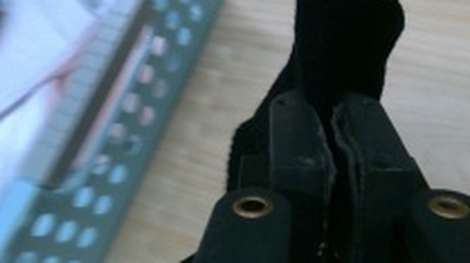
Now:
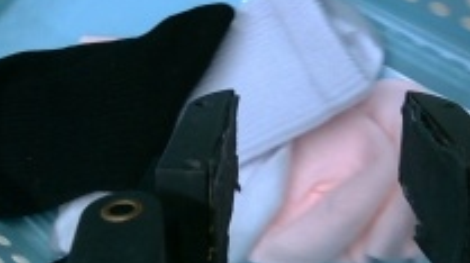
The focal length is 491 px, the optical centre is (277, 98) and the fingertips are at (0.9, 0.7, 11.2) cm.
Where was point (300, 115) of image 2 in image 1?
[49, 57]
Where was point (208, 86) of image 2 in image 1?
out of view
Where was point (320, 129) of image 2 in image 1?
[72, 62]
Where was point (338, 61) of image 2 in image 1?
[74, 10]
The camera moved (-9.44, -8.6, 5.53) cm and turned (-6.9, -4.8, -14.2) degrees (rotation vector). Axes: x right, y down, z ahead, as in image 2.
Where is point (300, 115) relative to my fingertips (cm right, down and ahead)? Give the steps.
Same point in image 1: (49, 57)
Lens distortion: small
With the camera's turn undone = (49, 57) rotated by (6.9, 4.8, 14.2) degrees = (116, -50)
Parallax in x = 116 − 300 = -184 px
Pixels from centre = 116 − 277 = -161 px
Depth = (focal length × move right − pixels from centre × move ahead) ÷ parallax = (491 × (-9.44) − (-161) × 5.53) ÷ (-184) = (-4635.04 − (-890.33)) ÷ (-184) = -3744.71 ÷ (-184) = 20.4 cm
Right of the camera = (x − centre x) × depth ÷ focal length = (300 − 277) × 20.4 ÷ 491 = 1.0 cm
Down from the camera = (y − centre y) × depth ÷ focal length = (115 − 98) × 20.4 ÷ 491 = 0.7 cm
Offset = (right, down, depth) − fingertips = (1.0, 0.7, 20.4) − (0.9, 0.7, 11.2) = (0.1, 0.0, 9.2) cm
Is that point where the fingertips would close? no
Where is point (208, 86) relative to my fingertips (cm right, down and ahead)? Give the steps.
Same point in image 1: out of view, so can't triangulate
Depth by eye ≈ 21.9 cm
Right of the camera = (x − centre x) × depth ÷ focal length = (208 − 277) × 21.9 ÷ 491 = -3.1 cm
Down from the camera = (y − centre y) × depth ÷ focal length = (86 − 98) × 21.9 ÷ 491 = -0.5 cm
Offset = (right, down, depth) − fingertips = (-3.1, -0.5, 21.9) − (0.9, 0.7, 11.2) = (-4.0, -1.2, 10.7) cm
Is that point where the fingertips would close? no
